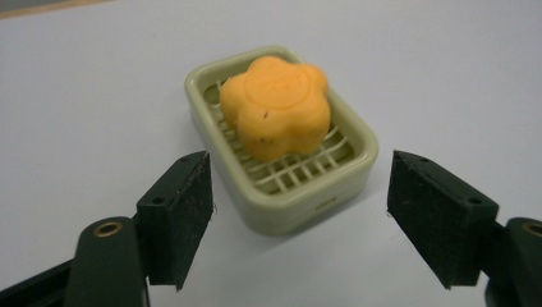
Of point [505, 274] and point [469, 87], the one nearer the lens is point [505, 274].
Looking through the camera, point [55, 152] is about 7.3 inches away.
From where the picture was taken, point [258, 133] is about 5.6 inches away.
